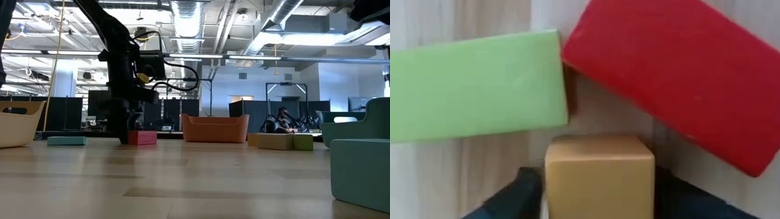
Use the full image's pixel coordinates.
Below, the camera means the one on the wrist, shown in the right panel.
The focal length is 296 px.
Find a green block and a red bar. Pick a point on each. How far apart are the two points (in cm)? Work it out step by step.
Green block: at (467, 85), depth ≈ 8.5 cm
Red bar: at (691, 77), depth ≈ 7.1 cm
Offset across the image ≈ 5.8 cm
Depth offset = 8.5 - 7.1 = 1.4 cm
Total distance = sqrt(offset across the image^2 + depth offset^2) = sqrt(5.8^2 + 1.4^2) = 6.0 cm
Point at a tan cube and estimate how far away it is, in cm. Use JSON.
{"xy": [599, 196], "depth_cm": 8.2}
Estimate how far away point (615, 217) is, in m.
0.083
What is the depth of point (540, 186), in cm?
9.1
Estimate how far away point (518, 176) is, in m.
0.096
